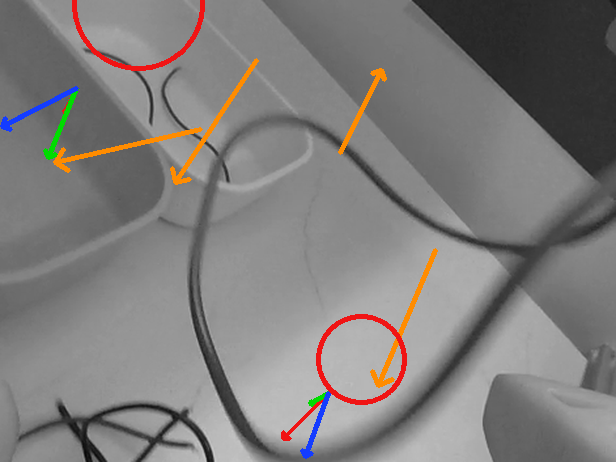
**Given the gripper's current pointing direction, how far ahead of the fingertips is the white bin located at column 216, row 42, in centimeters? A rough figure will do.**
42 cm

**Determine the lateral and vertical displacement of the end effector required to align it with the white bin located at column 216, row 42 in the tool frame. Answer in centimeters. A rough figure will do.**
left: 3 cm / up: 1 cm

